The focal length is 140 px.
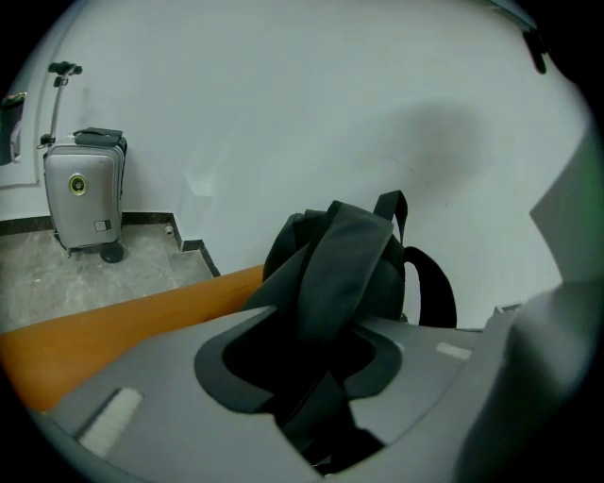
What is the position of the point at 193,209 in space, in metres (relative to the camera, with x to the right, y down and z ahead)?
(-0.601, -0.171, 0.682)

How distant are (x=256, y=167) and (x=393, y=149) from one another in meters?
0.485

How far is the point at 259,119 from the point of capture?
50.1cm

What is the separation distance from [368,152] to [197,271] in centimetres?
100.7

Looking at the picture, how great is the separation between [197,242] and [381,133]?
103.8cm

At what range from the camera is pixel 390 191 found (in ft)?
1.078

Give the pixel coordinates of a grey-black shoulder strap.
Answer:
(344,265)

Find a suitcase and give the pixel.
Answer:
(83,193)

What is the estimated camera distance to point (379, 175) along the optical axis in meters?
0.336

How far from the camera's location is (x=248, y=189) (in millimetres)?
555

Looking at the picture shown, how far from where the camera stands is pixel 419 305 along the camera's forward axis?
31.0 centimetres

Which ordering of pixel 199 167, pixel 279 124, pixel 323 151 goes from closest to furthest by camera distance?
pixel 323 151 → pixel 279 124 → pixel 199 167

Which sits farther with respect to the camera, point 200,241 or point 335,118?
point 200,241

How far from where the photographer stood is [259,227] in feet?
1.779

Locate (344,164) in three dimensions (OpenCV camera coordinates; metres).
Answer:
(0.127, -0.220, 0.375)

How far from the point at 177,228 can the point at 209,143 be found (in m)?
0.547

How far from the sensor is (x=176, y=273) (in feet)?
2.141

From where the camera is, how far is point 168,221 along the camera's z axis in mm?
757

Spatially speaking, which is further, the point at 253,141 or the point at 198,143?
the point at 198,143
